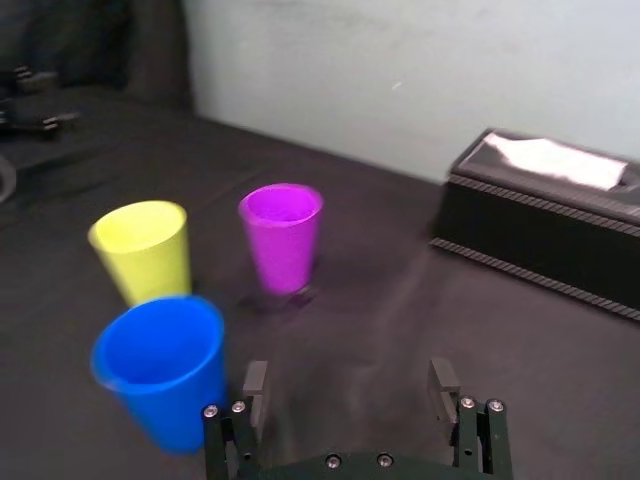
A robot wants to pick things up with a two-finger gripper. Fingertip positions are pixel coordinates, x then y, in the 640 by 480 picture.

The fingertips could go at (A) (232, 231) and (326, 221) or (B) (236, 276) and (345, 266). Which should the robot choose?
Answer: A

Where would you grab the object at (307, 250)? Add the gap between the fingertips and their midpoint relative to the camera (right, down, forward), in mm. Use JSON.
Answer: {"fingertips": [[233, 235], [330, 232]], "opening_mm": 83, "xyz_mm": [-36, -11, 341]}

